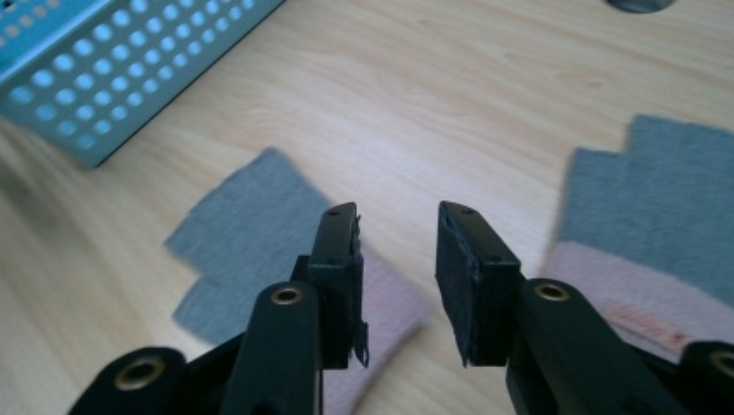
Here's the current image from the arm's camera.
(1) From where this photo was taken, how far away is the point at (445, 95)?
Solution: 25.9 centimeters
(2) Based on this photo, what's the distance between the point at (485, 163) and the point at (445, 95)?
Solution: 6.0 centimeters
(3) which is deeper the point at (419, 184) or the point at (579, 246)
Solution: the point at (419, 184)
